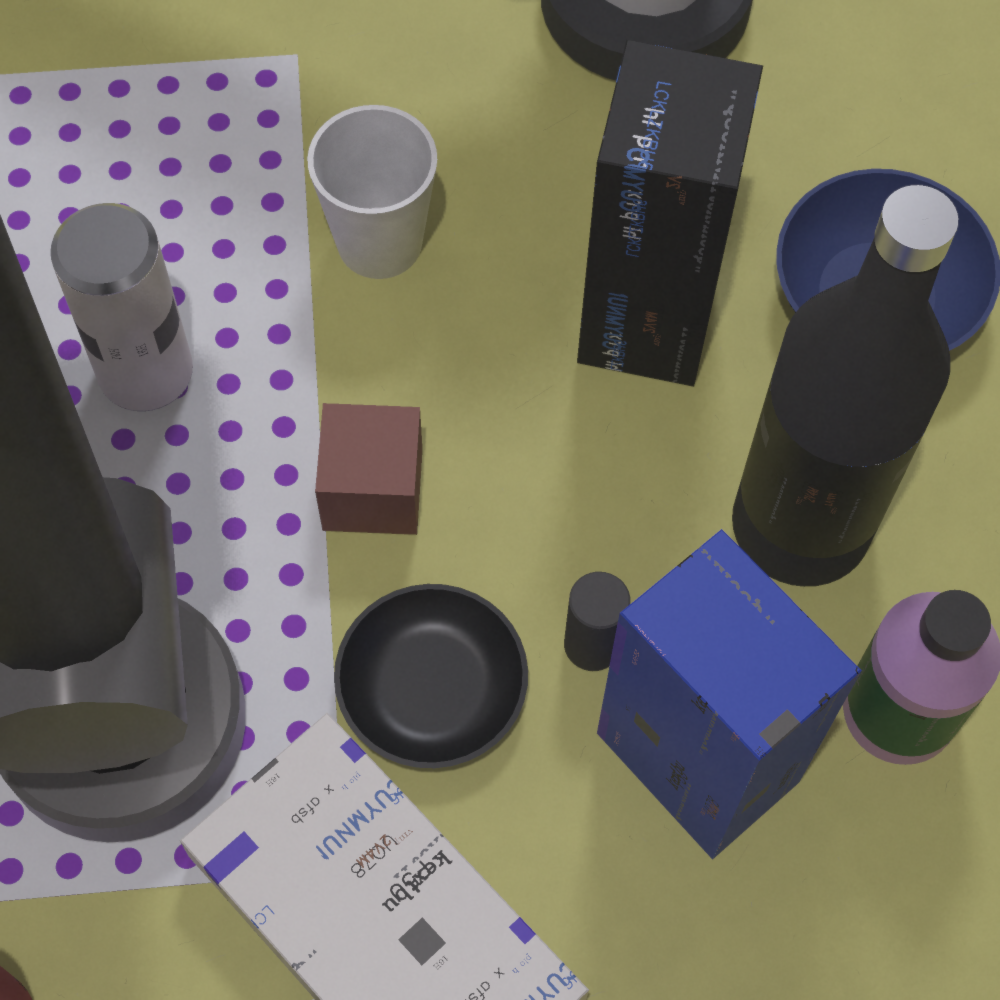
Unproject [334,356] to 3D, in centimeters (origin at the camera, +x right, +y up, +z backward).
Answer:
(-9.3, 8.0, -106.7)

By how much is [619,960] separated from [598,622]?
6.51 inches

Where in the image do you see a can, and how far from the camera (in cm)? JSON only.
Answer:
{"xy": [123, 305], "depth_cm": 94.4}

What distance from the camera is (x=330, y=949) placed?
896mm

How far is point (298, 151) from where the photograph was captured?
1122mm

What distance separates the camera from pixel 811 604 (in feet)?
3.312

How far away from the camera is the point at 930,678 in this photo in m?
0.883

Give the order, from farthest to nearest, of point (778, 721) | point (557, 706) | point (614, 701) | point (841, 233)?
point (841, 233) > point (557, 706) > point (614, 701) > point (778, 721)

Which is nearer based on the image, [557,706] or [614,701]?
[614,701]

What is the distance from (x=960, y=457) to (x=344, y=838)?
1.305 ft

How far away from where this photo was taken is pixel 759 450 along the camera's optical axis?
3.060 feet

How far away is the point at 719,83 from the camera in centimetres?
90.5

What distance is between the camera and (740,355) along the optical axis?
3.512ft

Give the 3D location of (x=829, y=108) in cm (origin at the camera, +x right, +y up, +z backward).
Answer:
(19.7, 23.4, -114.0)

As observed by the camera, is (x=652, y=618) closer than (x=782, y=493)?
Yes

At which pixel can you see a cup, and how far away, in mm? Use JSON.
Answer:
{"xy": [373, 177], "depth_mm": 1081}

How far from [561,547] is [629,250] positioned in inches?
6.66

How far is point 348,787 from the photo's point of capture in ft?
3.046

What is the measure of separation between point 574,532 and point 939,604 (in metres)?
0.225
